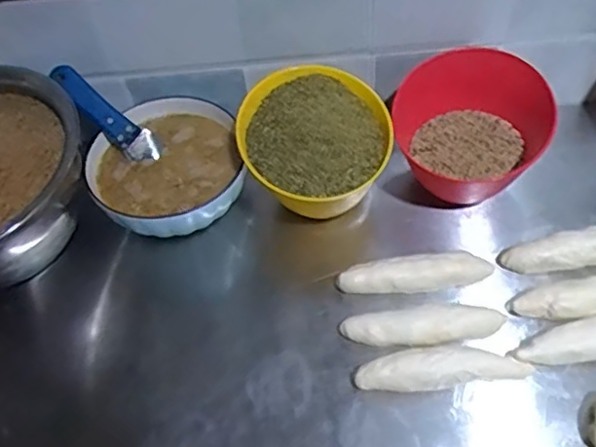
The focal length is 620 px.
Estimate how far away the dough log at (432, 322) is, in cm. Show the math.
Edge pixels: (342, 336), (502, 314)
Real size ≈ 15.7 cm
Size in pixels = √((502 - 342)² + (336 - 314)²) = 162 px
Distance from the camera = focal length · real size / size in pixels = 620 · 15.7 / 162 = 60.1 cm
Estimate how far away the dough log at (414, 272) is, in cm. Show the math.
Edge pixels: (336, 281), (493, 268)
Real size ≈ 16.5 cm
Size in pixels = √((493 - 336)² + (281 - 268)²) = 158 px
Distance from the camera = focal length · real size / size in pixels = 620 · 16.5 / 158 = 64.7 cm
